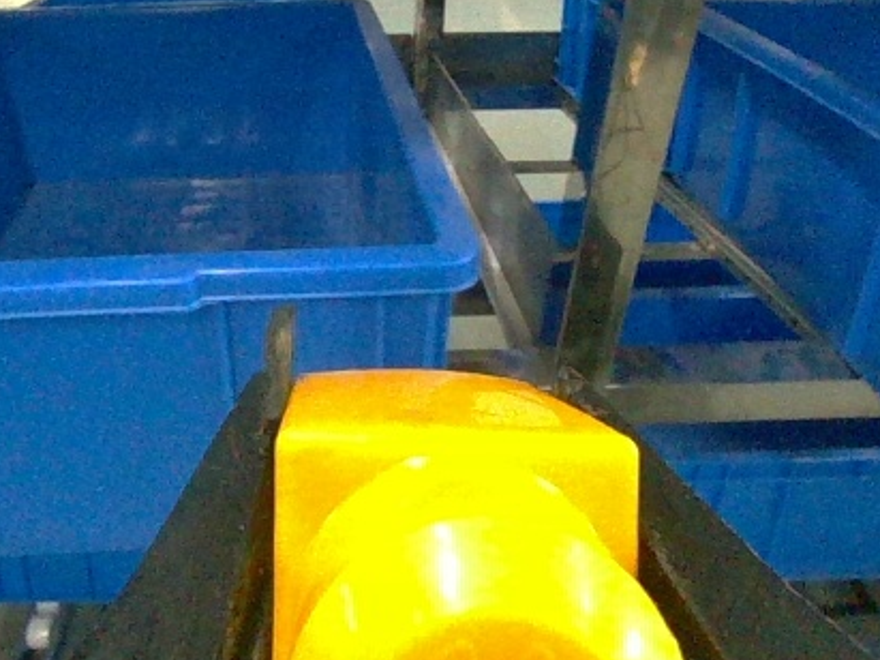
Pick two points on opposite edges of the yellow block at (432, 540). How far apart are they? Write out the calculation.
Real size ≈ 3.0 cm
Edge pixels: (272, 540), (636, 540)
Size in pixels = 636 - 272 = 364 px
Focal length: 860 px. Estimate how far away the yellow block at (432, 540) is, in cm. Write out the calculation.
Depth = focal length · real size / size in pixels = 860 · 3.0 / 364 = 7.1 cm
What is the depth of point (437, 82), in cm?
109.5
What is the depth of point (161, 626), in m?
0.063
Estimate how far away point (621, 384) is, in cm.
56.3
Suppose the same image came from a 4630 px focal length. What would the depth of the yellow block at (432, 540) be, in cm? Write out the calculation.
Depth = focal length · real size / size in pixels = 4630 · 3.0 / 364 = 38.2 cm
